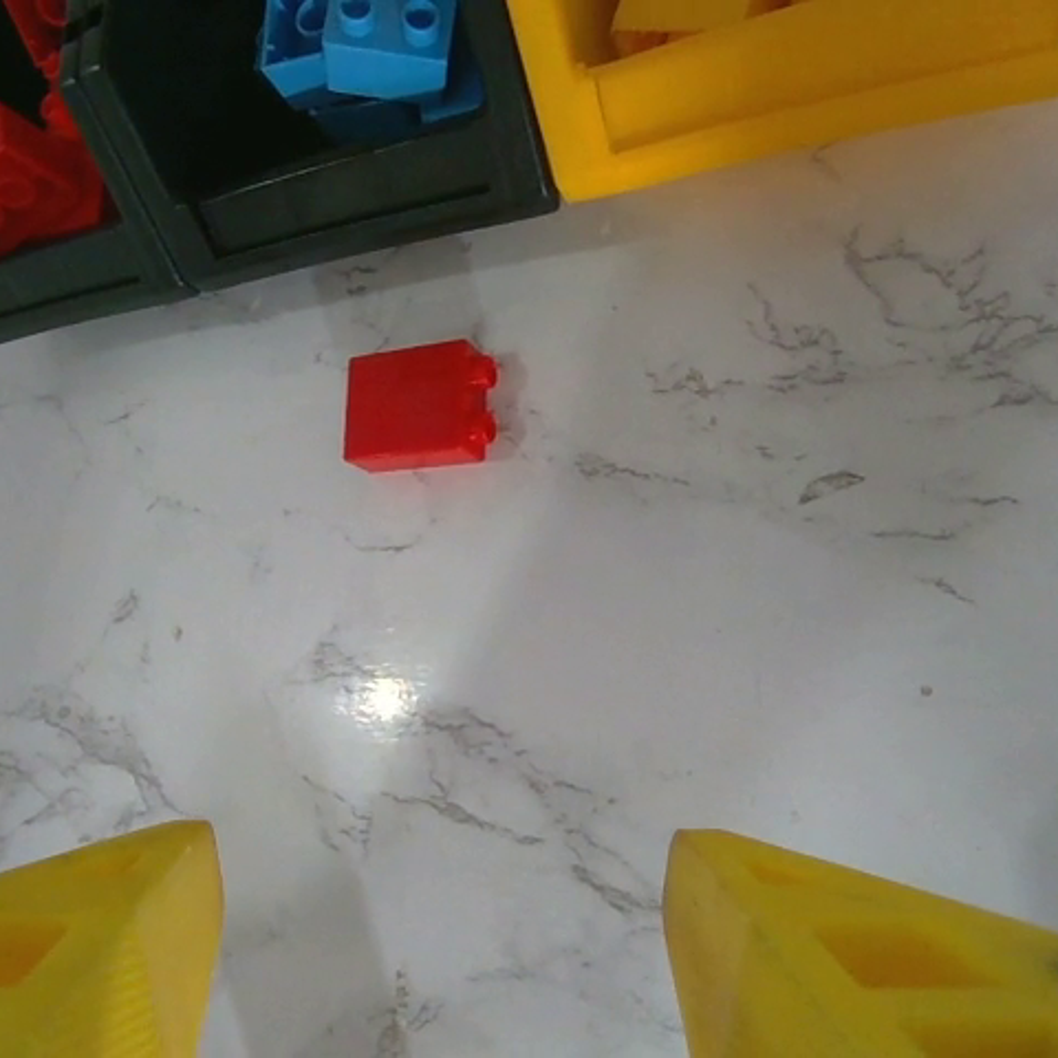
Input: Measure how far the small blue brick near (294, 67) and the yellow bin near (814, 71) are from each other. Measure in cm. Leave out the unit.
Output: 13.7
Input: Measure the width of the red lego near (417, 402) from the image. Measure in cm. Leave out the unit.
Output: 4.1
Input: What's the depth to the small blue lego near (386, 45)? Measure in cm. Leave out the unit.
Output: 21.3
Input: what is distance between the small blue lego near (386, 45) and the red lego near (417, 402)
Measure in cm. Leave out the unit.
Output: 8.9
